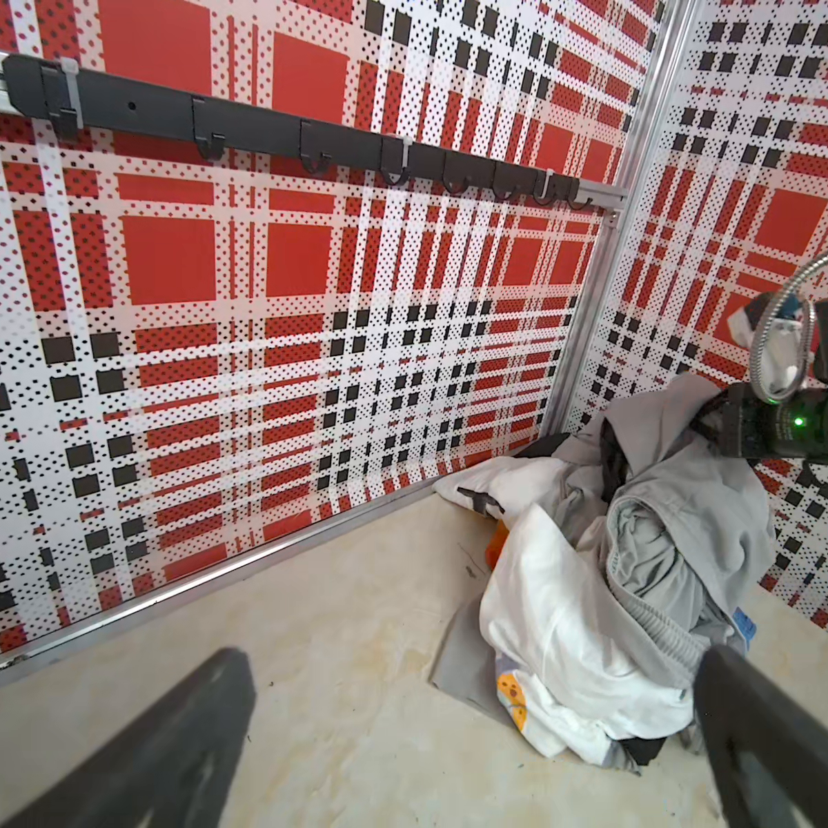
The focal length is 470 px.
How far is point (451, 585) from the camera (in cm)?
60.3
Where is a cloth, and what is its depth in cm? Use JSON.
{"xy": [594, 702], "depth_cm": 42.7}
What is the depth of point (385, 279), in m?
0.568
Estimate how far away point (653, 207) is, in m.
0.783
